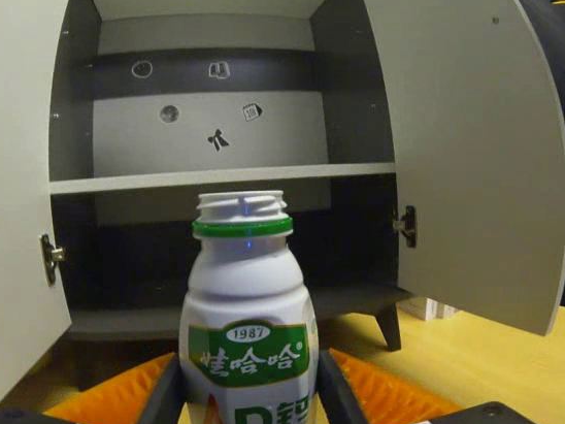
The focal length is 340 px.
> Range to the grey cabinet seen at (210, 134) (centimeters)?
64 centimeters
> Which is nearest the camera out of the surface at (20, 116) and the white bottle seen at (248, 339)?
The white bottle seen at (248, 339)
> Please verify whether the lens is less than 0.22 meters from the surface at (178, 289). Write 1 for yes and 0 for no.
0
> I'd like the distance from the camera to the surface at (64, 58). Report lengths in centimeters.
36 centimeters
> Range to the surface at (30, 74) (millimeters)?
253 millimeters
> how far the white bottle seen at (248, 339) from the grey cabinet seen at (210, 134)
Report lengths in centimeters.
59 centimeters
